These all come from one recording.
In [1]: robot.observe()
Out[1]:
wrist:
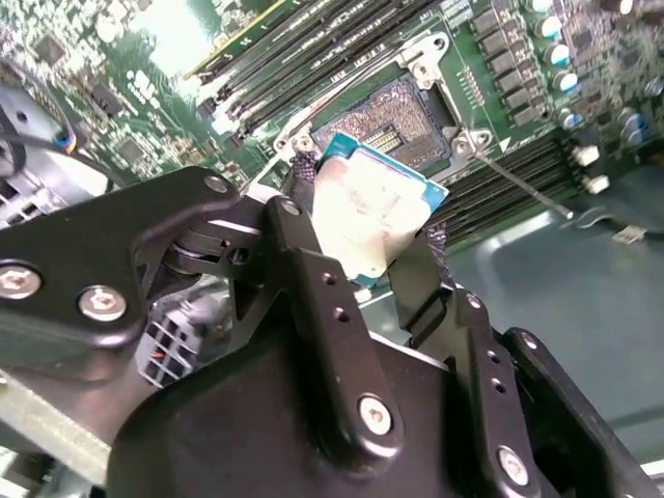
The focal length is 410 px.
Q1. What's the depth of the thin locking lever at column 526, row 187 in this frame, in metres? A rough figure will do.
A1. 0.24 m

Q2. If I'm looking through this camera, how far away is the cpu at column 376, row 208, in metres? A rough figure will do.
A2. 0.14 m

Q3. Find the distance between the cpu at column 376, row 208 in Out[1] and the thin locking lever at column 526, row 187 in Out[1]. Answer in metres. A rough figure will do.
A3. 0.14 m

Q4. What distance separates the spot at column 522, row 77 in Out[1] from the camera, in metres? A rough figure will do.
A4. 0.20 m

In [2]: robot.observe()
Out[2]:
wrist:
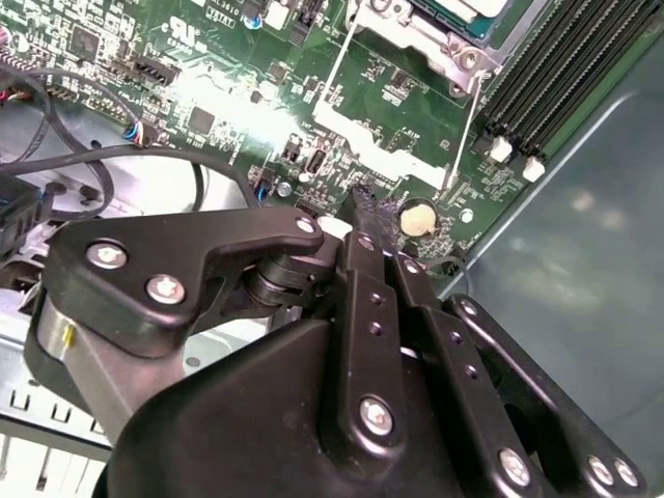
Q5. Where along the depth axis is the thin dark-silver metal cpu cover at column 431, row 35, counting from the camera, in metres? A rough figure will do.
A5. 0.17 m

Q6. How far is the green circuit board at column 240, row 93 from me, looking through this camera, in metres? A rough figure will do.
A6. 0.19 m

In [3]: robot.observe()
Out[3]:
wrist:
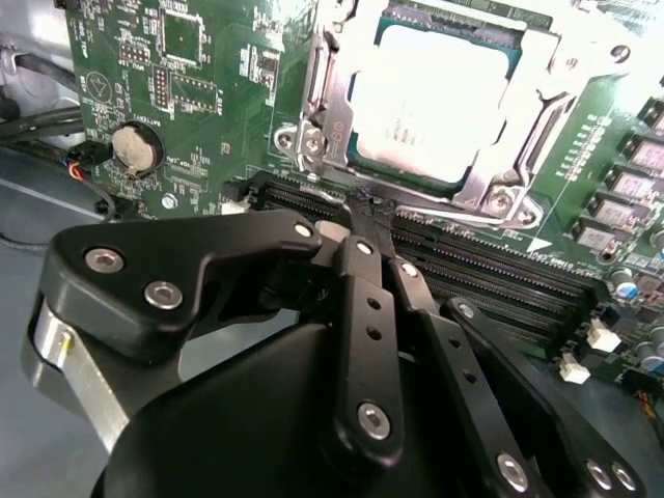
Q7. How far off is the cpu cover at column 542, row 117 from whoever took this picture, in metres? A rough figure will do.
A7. 0.13 m

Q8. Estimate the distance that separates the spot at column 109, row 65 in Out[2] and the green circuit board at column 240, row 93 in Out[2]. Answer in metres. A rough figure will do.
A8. 0.06 m

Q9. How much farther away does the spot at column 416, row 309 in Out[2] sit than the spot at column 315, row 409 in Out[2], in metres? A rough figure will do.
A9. 0.04 m

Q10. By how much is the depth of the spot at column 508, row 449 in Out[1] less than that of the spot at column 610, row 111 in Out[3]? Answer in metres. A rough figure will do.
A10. 0.05 m

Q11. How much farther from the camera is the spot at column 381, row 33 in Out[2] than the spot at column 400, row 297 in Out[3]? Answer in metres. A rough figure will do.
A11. 0.06 m

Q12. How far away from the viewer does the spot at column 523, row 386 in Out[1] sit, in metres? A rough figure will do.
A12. 0.10 m

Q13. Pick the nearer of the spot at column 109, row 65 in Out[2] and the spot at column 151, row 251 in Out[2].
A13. the spot at column 151, row 251 in Out[2]

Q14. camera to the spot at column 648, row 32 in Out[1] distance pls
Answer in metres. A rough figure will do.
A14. 0.19 m

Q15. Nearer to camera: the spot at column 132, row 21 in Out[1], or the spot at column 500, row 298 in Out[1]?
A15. the spot at column 132, row 21 in Out[1]

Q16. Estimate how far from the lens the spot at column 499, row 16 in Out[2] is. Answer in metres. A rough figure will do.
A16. 0.17 m

